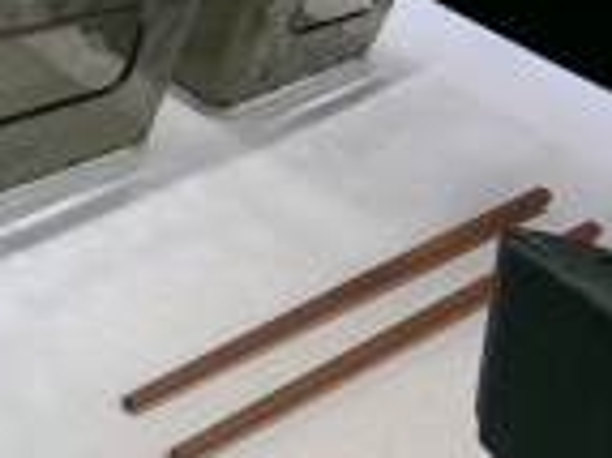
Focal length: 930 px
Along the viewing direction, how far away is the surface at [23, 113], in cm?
about 27.1 cm

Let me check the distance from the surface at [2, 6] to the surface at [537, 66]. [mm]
about 425 mm

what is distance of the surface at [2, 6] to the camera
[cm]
about 23.0 cm

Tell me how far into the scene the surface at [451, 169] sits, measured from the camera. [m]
about 0.432 m

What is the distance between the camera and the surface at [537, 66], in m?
about 0.597 m

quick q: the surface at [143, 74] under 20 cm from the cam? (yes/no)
no

